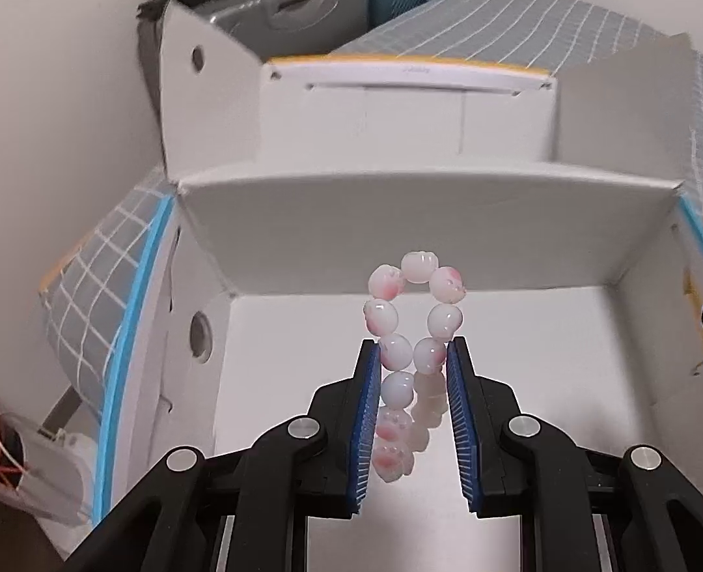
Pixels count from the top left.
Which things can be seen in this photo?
Gripper jaws, beaded bracelet, open cardboard box, grid-patterned fabric
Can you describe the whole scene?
A black gripper with blue pads on its jaws is holding a bracelet of white and pink beads over an open white cardboard box. Grey fabric with a white grid pattern can be seen outside the box.
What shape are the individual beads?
The beads are round, like small balls.
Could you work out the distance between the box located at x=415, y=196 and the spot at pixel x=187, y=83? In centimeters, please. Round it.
17 cm.
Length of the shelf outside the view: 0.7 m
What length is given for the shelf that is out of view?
The shelf's length is given as 0.7 m.
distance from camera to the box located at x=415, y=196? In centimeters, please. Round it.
22 cm.
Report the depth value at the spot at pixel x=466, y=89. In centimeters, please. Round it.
39 cm.
